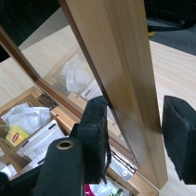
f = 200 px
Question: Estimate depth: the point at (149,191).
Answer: roughly 17.3 centimeters

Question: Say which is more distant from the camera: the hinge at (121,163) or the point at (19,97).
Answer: the point at (19,97)

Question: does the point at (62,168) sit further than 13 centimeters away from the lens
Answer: no

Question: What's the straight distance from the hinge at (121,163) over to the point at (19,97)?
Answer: roughly 18.2 centimeters

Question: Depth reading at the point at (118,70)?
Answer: roughly 7.3 centimeters

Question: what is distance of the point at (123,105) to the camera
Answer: roughly 8.9 centimeters

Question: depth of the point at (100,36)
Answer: roughly 6.7 centimeters

